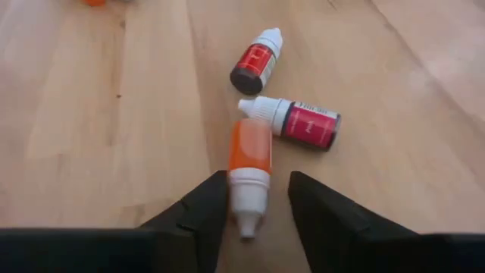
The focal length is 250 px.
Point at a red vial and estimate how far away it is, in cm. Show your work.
Location: (256, 62)
Opposite edges: (245, 50), (272, 69)
Size in the image = √((272 − 245)² + (69 − 50)²) = 33 px
Physical size ≈ 1.7 cm
Depth = focal length × physical size / size in the image = 250 × 1.7 / 33 = 12.9 cm
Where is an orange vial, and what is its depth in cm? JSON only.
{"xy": [248, 155], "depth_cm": 9.6}
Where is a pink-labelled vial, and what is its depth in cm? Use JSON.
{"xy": [304, 120], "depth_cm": 10.6}
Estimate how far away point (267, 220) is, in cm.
10.0
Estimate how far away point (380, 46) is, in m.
0.149
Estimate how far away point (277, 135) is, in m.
0.116
